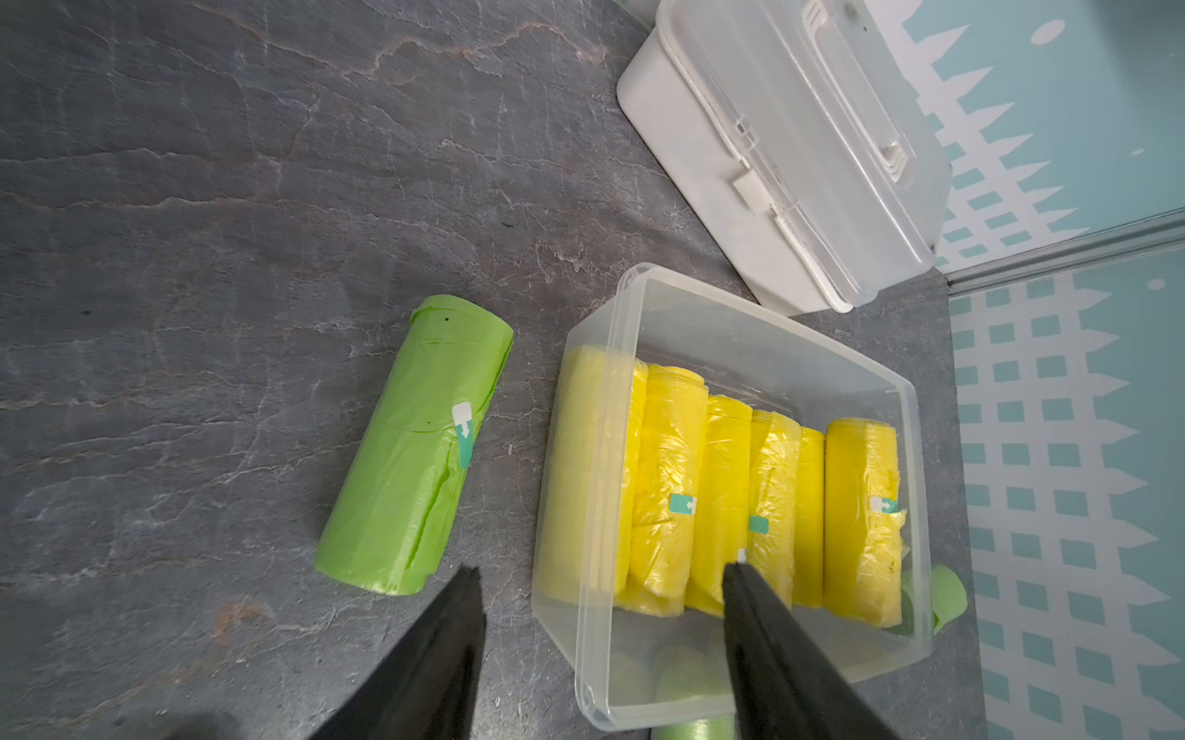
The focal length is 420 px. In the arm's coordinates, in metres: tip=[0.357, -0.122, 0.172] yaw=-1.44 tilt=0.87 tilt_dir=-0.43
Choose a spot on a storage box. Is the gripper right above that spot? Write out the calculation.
Storage box: at (673, 304)
Spot straight below the gripper: (441, 519)
Gap right in the image: about 0.102 m
Gap up in the image: about 0.112 m
Image right, in the arm's axes = (cos(yaw), sin(yaw)) = (cos(-1.44), sin(-1.44)) = (0.130, -0.991)
Image up, in the arm's axes = (-sin(yaw), cos(yaw)) = (0.991, 0.130)
Move = gap right * image right + gap up * image up = 0.102 * (0.130, -0.991) + 0.112 * (0.991, 0.130) = (0.124, -0.087) m
Goal = tip + move = (0.357, -0.122) + (0.124, -0.087) = (0.481, -0.209) m
Length of the move = sqrt(0.124^2 + (-0.087)^2) = 0.151 m
Lined up (within 0.02 m)? 0.151 >= 0.02, so no
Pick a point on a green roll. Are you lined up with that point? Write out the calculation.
Green roll: at (384, 538)
Spot straight below the gripper: (441, 519)
Gap right in the image: about -0.032 m
Gap up in the image: about 0.000 m
Image right, in the arm's axes = (cos(yaw), sin(yaw)) = (cos(-1.44), sin(-1.44)) = (0.130, -0.991)
Image up, in the arm's axes = (-sin(yaw), cos(yaw)) = (0.991, 0.130)
Move = gap right * image right + gap up * image up = -0.032 * (0.130, -0.991) + 0.000 * (0.991, 0.130) = (-0.004, 0.032) m
Goal = tip + move = (0.357, -0.122) + (-0.004, 0.032) = (0.353, -0.090) m
Length of the move = sqrt((-0.004)^2 + 0.032^2) = 0.032 m
Lined up (within 0.02 m)? 0.032 >= 0.02, so no
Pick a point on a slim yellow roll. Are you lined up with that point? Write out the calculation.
Slim yellow roll: at (722, 510)
Spot straight below the gripper: (441, 519)
Gap right in the image: about 0.165 m
Gap up in the image: about 0.000 m
Image right, in the arm's axes = (cos(yaw), sin(yaw)) = (cos(-1.44), sin(-1.44)) = (0.130, -0.991)
Image up, in the arm's axes = (-sin(yaw), cos(yaw)) = (0.991, 0.130)
Move = gap right * image right + gap up * image up = 0.165 * (0.130, -0.991) + 0.000 * (0.991, 0.130) = (0.021, -0.164) m
Goal = tip + move = (0.357, -0.122) + (0.021, -0.164) = (0.378, -0.286) m
Length of the move = sqrt(0.021^2 + (-0.164)^2) = 0.165 m
Lined up (within 0.02 m)? 0.165 >= 0.02, so no
